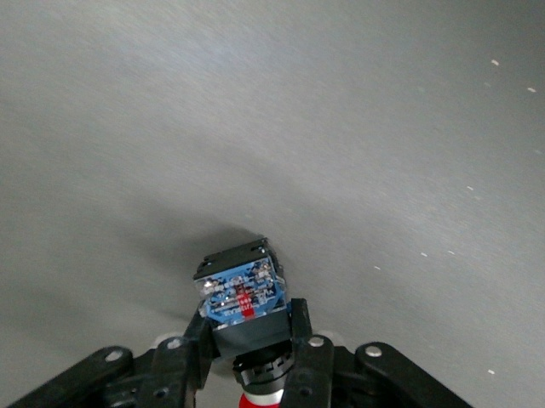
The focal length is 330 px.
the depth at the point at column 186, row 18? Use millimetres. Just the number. 132
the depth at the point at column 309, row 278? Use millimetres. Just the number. 156
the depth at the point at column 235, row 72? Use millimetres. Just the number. 137
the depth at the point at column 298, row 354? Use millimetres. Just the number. 111
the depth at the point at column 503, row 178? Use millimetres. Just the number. 151
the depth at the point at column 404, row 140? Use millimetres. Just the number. 146
